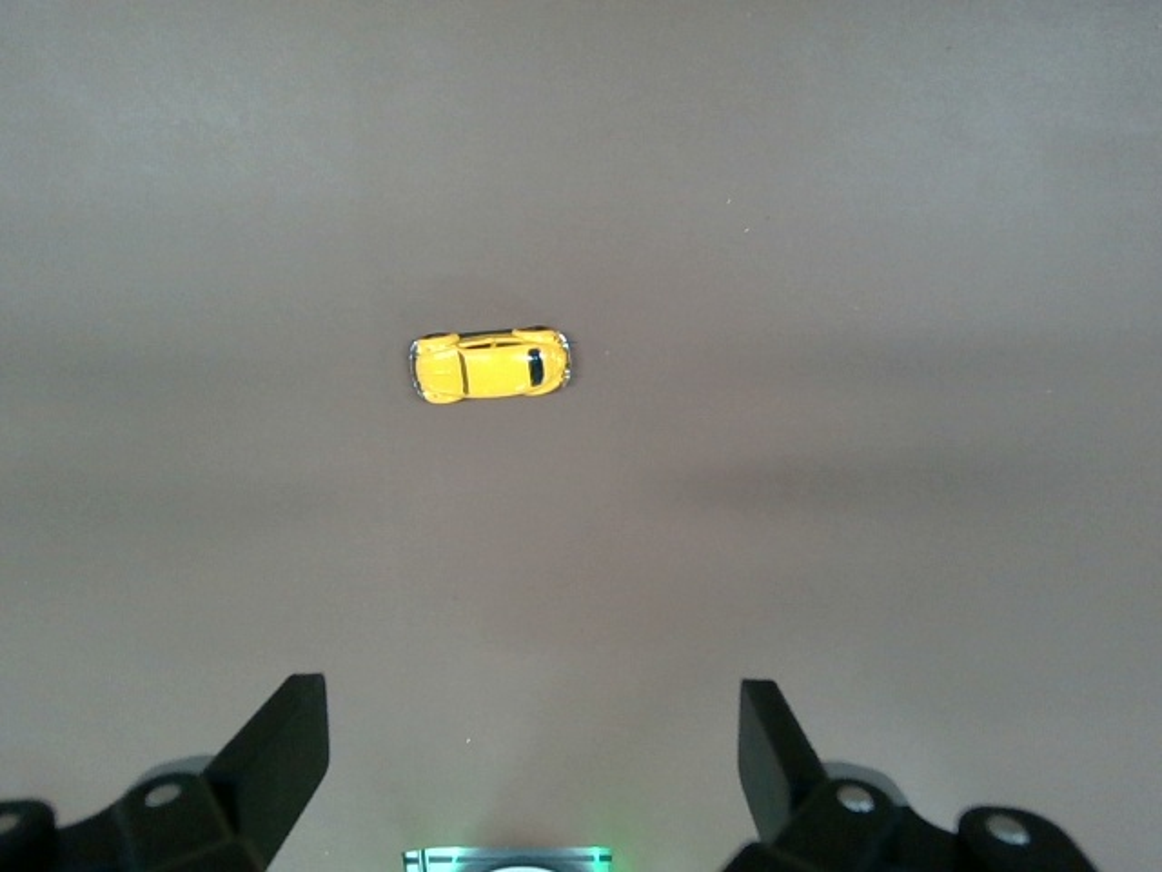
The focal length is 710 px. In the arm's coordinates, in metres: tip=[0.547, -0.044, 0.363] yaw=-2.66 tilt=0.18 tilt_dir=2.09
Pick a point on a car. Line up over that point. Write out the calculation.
Car: at (527, 362)
Going straight down, the gripper lands at: (561, 381)
Error right in the image ≈ -0.022 m
Error up in the image ≈ 0.017 m
Image right, in the arm's axes = (cos(yaw), sin(yaw)) = (cos(-2.66), sin(-2.66)) = (-0.886, -0.463)
Image up, in the arm's axes = (-sin(yaw), cos(yaw)) = (0.463, -0.886)
Move = error right * image right + error up * image up = -0.022 * (-0.886, -0.463) + 0.017 * (0.463, -0.886) = (0.027, -0.005) m
Goal = tip + move = (0.547, -0.044) + (0.027, -0.005) = (0.574, -0.049) m
Length of the move = sqrt(0.027^2 + (-0.005)^2) = 0.027 m
Lined up before moving (within 0.02 m)? 0.027 >= 0.02, so no
